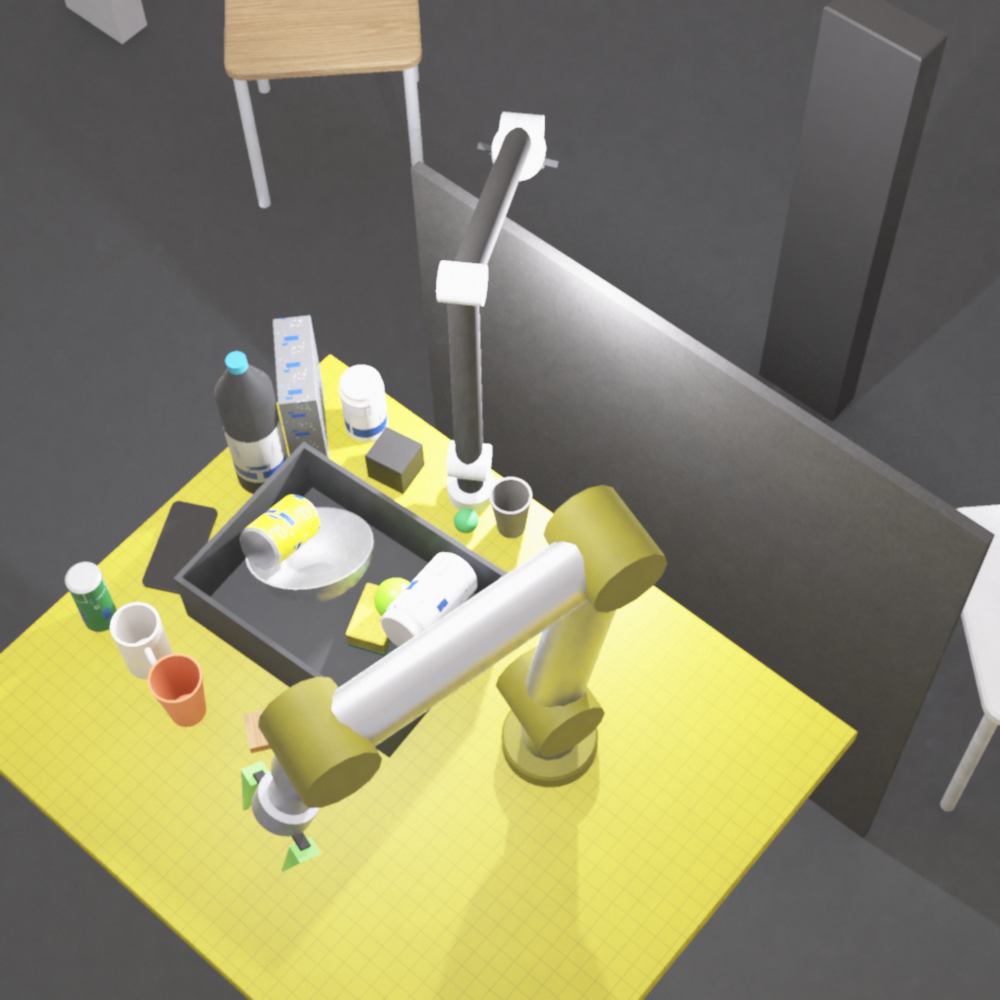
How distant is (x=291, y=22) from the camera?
406.1 centimetres

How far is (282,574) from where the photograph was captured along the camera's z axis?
2765 millimetres

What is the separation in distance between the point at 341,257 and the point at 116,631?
1.815 metres

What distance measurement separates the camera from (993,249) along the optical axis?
4264 mm

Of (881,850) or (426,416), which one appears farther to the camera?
(426,416)

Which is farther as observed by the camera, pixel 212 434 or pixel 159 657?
pixel 212 434

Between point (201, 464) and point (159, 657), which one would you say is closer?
point (159, 657)

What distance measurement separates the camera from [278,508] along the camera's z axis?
2.706 meters

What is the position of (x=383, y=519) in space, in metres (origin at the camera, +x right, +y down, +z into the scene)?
(-0.181, 0.030, 2.795)

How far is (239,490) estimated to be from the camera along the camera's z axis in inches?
113.77

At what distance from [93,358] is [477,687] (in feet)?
5.964

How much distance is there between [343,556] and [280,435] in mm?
213

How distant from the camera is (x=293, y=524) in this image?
269.1 cm

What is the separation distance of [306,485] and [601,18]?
2.275 metres

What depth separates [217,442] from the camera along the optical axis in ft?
13.209

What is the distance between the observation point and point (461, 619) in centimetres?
218.4

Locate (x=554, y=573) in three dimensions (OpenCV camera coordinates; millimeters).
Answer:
(66, 90, 2191)
